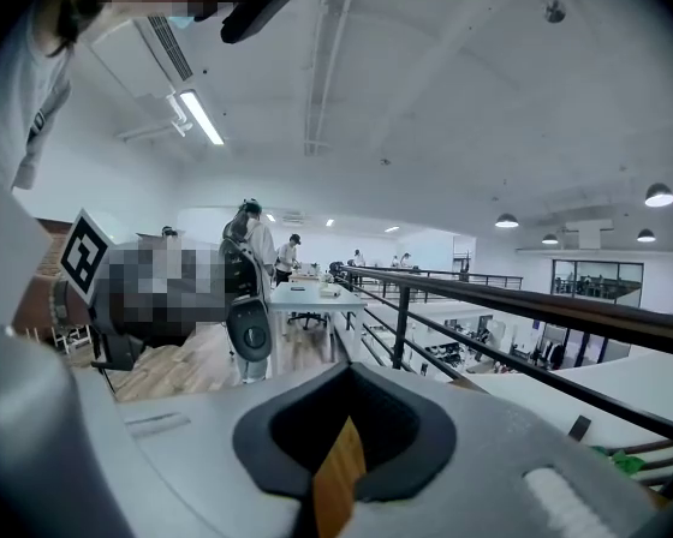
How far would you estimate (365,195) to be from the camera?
374.7 centimetres

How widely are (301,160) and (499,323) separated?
7.476 m

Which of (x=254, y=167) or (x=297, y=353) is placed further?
(x=254, y=167)

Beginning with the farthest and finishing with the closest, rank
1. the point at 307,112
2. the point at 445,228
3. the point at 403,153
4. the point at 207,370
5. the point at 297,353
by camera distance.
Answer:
the point at 445,228 > the point at 403,153 > the point at 307,112 > the point at 297,353 > the point at 207,370

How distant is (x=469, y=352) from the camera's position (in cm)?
451.6

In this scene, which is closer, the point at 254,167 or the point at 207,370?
the point at 207,370

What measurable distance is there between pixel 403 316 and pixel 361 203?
3.196 meters

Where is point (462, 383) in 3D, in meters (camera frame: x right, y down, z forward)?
(0.366, 0.339, 0.409)

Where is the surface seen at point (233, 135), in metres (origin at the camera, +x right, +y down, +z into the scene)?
(-1.987, -2.550, 2.826)

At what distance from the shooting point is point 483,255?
434.2cm

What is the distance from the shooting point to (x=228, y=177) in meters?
3.451

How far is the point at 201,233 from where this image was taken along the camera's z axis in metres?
4.249

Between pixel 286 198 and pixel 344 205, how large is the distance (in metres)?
1.219

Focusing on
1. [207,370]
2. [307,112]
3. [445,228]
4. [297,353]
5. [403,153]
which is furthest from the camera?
[445,228]

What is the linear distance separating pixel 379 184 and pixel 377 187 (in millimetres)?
84

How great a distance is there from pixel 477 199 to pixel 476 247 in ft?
4.435

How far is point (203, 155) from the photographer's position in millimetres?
3263

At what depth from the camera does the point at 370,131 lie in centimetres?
274.3

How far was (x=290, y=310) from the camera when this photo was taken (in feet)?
4.343

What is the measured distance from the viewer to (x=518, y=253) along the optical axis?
431.7 centimetres

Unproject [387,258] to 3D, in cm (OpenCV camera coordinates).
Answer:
(176.6, -36.3, 615.7)

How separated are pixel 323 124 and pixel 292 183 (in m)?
1.326

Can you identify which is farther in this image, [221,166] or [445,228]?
[445,228]
